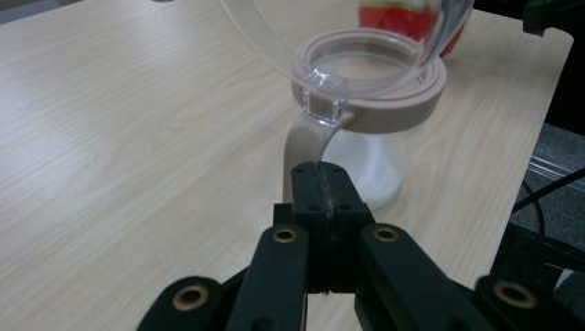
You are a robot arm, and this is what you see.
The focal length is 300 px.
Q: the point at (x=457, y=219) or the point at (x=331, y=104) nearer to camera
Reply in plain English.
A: Going with the point at (x=331, y=104).
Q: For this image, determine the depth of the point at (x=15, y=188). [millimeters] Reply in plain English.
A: I'd say 210 mm.
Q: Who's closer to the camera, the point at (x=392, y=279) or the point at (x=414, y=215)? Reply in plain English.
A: The point at (x=392, y=279) sits closer.
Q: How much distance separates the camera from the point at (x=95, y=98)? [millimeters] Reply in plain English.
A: Approximately 282 mm.
